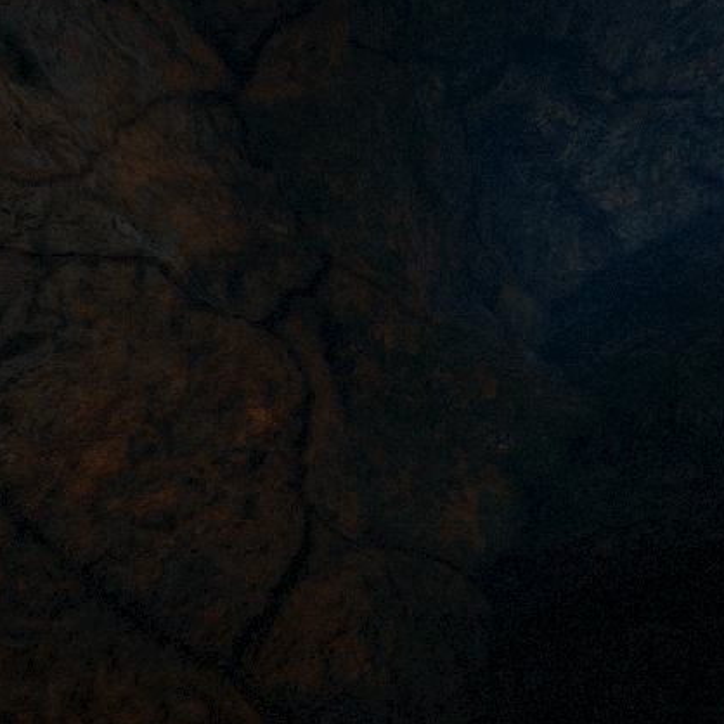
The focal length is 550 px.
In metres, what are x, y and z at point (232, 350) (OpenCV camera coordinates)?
(-0.75, -0.04, 3.43)

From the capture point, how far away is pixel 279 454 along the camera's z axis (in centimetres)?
333

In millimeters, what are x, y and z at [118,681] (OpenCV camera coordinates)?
(-1004, 1329, 2236)

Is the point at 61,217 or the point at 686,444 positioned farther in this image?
the point at 686,444

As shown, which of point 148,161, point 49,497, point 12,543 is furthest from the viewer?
point 148,161

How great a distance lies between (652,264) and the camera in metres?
7.56

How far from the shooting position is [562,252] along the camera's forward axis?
9.28 meters

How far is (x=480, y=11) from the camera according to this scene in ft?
22.9

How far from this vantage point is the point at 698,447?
3532 millimetres

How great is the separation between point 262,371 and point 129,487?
1.02 m

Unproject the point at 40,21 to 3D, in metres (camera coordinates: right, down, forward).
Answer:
(-1.66, -1.74, 3.35)

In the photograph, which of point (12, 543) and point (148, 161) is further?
point (148, 161)

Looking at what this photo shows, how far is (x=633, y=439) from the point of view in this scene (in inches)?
161

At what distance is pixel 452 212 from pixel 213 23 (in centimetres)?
367

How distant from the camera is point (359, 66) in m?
6.17

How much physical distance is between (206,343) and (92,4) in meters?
2.02

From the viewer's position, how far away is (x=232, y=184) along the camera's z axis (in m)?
4.61

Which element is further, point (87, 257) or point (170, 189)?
point (170, 189)

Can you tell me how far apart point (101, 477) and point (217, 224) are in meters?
2.19

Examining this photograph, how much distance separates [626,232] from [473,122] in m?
2.89

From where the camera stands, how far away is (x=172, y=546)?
2.72 meters

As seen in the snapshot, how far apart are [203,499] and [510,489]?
258cm

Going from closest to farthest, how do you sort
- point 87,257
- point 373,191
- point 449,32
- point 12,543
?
point 12,543 → point 87,257 → point 373,191 → point 449,32
